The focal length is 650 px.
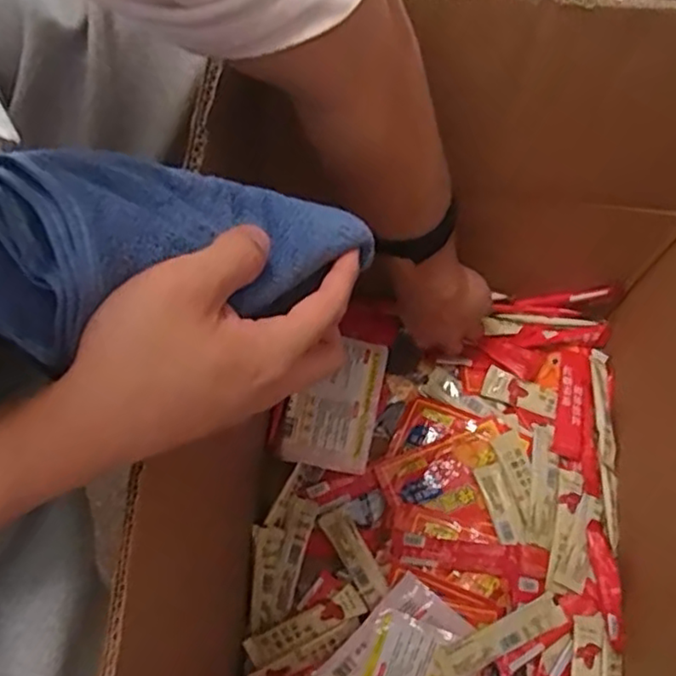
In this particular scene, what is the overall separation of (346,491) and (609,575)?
0.958ft

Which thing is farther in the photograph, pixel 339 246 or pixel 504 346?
pixel 504 346

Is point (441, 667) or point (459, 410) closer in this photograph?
point (441, 667)

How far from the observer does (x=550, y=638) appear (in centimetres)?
60.0

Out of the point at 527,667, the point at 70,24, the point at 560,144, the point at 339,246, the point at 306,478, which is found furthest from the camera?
the point at 306,478

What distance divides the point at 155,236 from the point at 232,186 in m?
0.057

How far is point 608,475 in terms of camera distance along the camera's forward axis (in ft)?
2.208

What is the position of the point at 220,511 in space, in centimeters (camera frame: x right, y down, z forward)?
(-12.3, 18.4, 66.1)

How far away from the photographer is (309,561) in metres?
0.679

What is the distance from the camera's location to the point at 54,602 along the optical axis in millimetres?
378

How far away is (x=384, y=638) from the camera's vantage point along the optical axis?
2.023 feet

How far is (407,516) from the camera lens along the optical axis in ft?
2.252

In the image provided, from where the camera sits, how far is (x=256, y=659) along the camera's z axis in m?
0.630

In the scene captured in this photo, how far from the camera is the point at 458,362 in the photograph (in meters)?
0.751

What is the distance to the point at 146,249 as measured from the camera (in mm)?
281

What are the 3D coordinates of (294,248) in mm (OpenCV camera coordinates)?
(-20, -39, 319)

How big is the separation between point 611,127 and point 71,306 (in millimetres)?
431

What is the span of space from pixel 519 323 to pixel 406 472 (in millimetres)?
221

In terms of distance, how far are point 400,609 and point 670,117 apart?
0.486 meters

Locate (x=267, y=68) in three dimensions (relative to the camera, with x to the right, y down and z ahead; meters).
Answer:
(-0.035, -0.134, 0.364)

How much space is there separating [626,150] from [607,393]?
27.9cm

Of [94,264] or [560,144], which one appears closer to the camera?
[94,264]

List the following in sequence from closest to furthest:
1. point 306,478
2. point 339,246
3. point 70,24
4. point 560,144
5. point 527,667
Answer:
point 339,246 → point 70,24 → point 560,144 → point 527,667 → point 306,478
